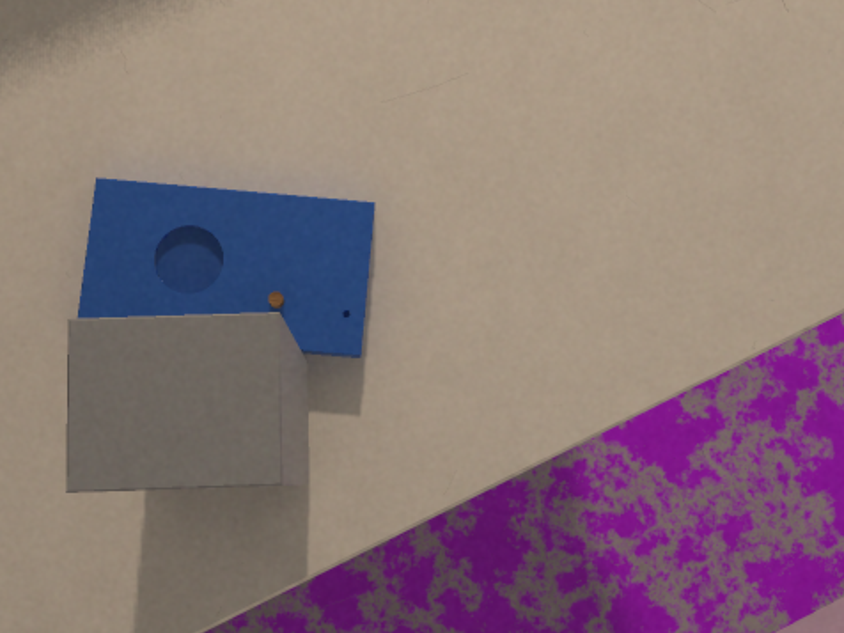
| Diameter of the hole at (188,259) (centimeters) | 4 cm |
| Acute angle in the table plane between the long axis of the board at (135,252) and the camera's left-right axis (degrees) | 5° |
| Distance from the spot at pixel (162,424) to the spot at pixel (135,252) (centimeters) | 23 cm |
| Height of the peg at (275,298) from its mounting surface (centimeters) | 1 cm |
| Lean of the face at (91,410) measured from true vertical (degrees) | 90° |
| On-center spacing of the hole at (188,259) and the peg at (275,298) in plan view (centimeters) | 5 cm |
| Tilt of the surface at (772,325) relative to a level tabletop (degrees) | 0° |
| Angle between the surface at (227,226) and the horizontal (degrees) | 0° |
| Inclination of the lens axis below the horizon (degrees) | 82° |
